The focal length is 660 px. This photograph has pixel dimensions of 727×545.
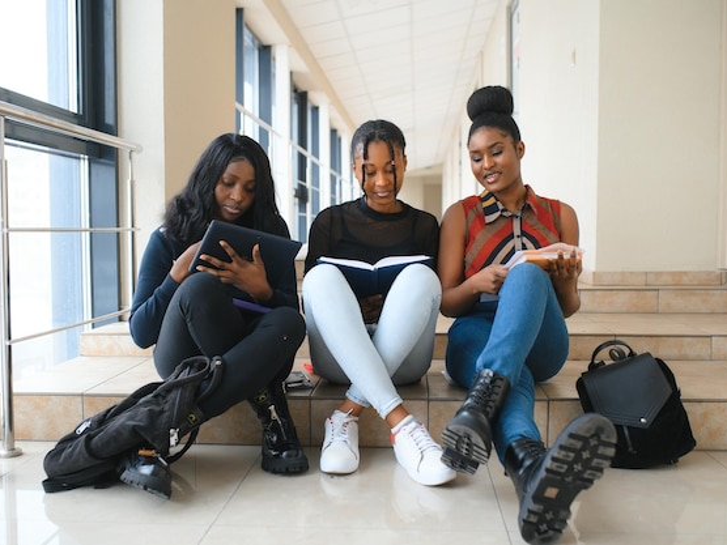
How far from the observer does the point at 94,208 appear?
9.38 ft

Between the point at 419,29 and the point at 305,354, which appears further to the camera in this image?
the point at 419,29

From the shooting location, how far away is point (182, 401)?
5.15 ft

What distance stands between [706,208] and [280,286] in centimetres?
256

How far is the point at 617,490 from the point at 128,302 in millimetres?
2138

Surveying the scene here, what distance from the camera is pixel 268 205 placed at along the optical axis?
1.94 meters

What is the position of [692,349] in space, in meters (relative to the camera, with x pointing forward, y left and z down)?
(2.54, -1.26, 0.30)

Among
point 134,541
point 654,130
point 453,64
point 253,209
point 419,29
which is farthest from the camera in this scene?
point 453,64

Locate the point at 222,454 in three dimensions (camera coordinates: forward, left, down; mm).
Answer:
(1920, 411, 531)

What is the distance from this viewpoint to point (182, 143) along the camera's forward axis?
10.3 ft

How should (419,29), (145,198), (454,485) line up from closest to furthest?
(454,485)
(145,198)
(419,29)

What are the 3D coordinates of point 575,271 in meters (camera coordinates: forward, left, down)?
(1.76, -0.57, 0.00)

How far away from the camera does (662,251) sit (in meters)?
3.49

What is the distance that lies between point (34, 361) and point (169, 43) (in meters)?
1.51

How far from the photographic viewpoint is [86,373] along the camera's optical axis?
7.50 ft

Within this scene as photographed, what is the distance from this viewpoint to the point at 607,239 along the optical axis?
3.53m

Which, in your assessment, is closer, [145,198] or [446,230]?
[446,230]

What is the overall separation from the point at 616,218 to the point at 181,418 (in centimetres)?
272

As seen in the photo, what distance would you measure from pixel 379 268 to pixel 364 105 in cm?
829

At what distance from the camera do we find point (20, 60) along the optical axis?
7.91 ft

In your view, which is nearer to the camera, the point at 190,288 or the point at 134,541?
the point at 134,541

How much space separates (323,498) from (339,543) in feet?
0.77

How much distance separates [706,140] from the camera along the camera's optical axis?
3.39 m
